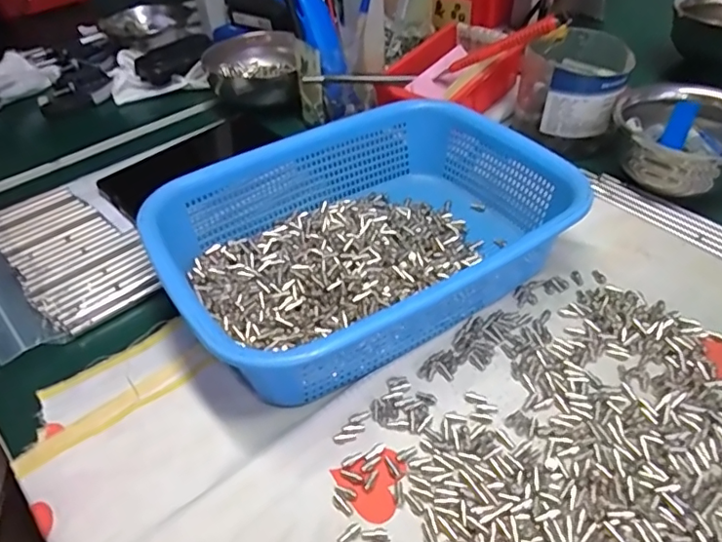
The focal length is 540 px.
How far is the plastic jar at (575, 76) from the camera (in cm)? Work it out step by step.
Opposite edges: (521, 69), (633, 69)
Physical size ≈ 11.2 cm
Size in the image = 633 - 521 = 112 px
Depth = focal length × physical size / size in the image = 540 × 11.2 / 112 = 54.0 cm
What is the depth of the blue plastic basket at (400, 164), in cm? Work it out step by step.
Opposite edges: (193, 333), (556, 155)
Physical size ≈ 29.8 cm
Size in the image = √((556 - 193)² + (333 - 155)²) = 404 px
Depth = focal length × physical size / size in the image = 540 × 29.8 / 404 = 39.8 cm
